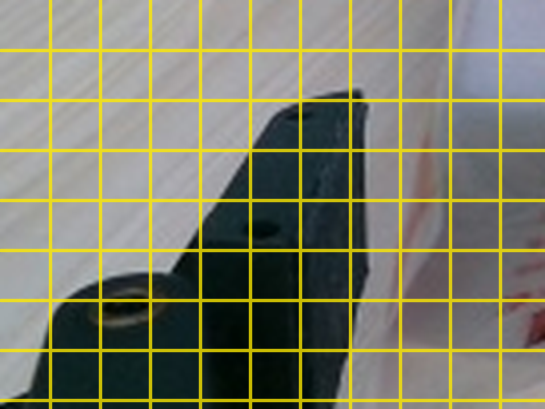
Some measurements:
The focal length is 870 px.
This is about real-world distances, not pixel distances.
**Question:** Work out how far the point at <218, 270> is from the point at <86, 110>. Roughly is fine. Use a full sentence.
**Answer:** The actual distance between the point at <218, 270> and the point at <86, 110> is close to 215 millimeters.

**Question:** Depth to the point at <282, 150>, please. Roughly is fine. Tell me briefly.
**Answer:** The point at <282, 150> is at a depth of 98 millimeters.

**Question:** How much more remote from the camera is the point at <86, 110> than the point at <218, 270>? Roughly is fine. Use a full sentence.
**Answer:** Measured from the camera, the point at <86, 110> sits behind the point at <218, 270> by 206 millimeters.

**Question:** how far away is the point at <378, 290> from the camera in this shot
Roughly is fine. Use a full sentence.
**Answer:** The range from the camera to the point at <378, 290> is 243 millimeters.

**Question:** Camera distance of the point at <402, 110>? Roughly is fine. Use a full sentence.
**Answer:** The image puts the point at <402, 110> at a depth of 283 millimeters.

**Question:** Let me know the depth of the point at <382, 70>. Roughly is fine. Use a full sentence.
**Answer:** The camera sees the point at <382, 70> at a depth of 294 millimeters.

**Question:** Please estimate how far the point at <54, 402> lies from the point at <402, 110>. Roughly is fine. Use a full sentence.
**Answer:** Going straight from the point at <54, 402> to the point at <402, 110> covers 226 millimeters.

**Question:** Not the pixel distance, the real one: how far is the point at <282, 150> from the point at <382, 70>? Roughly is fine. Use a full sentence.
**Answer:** The straight-line distance between the point at <282, 150> and the point at <382, 70> is 202 millimeters.

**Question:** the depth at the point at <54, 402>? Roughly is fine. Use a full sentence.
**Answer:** The camera sees the point at <54, 402> at a depth of 68 millimeters.

